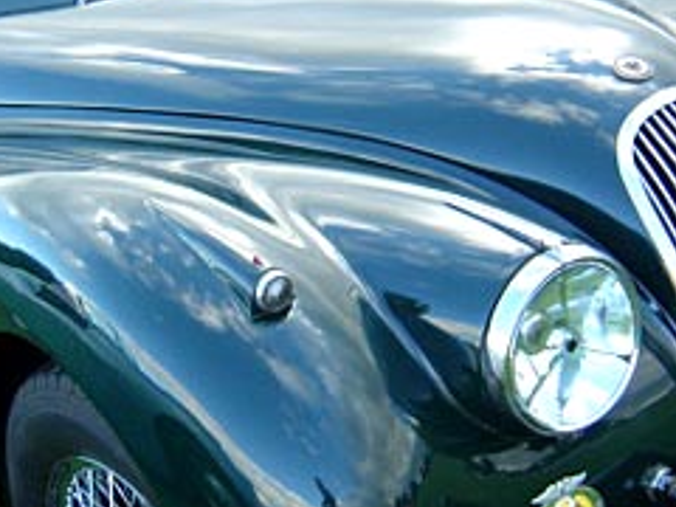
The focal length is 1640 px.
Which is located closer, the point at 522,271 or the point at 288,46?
the point at 522,271

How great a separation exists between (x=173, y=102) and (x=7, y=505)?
2.91ft

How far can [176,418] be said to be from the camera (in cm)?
249

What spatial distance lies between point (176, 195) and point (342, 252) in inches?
12.8

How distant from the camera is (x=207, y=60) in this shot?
129 inches

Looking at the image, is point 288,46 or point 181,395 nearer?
point 181,395

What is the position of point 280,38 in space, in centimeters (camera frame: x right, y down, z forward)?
(-12, -43, 329)

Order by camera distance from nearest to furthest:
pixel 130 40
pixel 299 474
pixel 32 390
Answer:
pixel 299 474 < pixel 32 390 < pixel 130 40

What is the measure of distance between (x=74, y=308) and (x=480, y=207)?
0.69 metres

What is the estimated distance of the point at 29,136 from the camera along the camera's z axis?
3286 millimetres

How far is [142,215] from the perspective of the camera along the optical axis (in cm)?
273

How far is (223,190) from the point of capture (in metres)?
2.82

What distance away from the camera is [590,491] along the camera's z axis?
2.55 m

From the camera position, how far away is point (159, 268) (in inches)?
103

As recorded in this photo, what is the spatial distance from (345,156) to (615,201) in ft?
1.61

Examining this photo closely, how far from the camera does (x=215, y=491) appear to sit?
2.45 meters

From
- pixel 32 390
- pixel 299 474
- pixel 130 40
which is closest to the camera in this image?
pixel 299 474

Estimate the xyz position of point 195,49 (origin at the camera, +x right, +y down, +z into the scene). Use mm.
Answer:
(-290, -416, 3330)

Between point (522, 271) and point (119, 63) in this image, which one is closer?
point (522, 271)

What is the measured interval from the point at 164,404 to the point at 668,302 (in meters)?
0.87

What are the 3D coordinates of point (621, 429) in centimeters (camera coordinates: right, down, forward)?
(44, 28, 259)

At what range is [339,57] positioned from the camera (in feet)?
10.4

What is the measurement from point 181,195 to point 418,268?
452mm
